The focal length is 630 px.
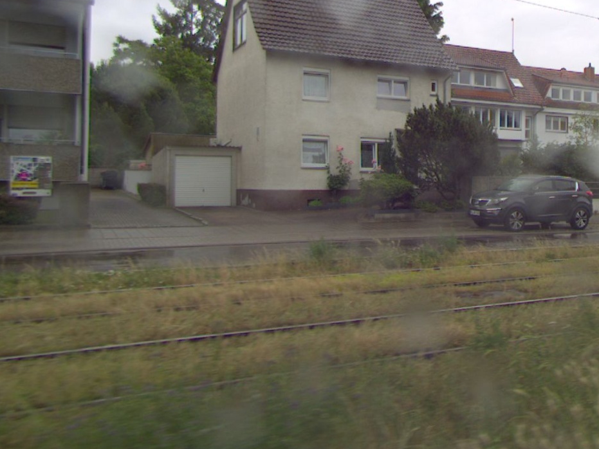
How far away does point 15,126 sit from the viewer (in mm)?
23988

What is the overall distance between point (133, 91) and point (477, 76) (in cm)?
2845

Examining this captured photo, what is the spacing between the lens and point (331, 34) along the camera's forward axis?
26599 millimetres

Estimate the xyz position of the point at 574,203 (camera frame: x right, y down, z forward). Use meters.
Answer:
(8.73, -0.58, 19.02)

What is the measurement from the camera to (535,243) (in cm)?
1247

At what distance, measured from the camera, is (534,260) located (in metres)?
10.9

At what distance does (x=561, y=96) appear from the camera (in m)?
55.6

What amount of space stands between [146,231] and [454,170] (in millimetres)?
10527

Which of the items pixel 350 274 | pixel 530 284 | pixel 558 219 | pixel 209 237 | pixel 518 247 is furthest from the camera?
pixel 558 219

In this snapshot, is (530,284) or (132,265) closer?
(530,284)

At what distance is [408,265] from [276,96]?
1594cm

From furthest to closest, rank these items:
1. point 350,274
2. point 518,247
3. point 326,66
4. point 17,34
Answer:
point 326,66 > point 17,34 > point 518,247 > point 350,274

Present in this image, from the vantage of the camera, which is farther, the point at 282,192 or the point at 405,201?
the point at 282,192

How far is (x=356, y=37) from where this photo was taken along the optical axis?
26890 mm

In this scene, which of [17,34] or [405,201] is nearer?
[405,201]

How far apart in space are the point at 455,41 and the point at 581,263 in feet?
160

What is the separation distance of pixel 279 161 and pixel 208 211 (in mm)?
3735

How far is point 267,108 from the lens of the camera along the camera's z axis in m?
25.1

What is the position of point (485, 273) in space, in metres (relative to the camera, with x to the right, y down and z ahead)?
(2.93, 0.76, 9.78)

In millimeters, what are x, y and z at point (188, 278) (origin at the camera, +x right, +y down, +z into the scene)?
(-1543, 744, 9824)

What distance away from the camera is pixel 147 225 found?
18391 millimetres

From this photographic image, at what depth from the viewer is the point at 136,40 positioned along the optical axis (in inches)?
2586

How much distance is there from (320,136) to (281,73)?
288 cm
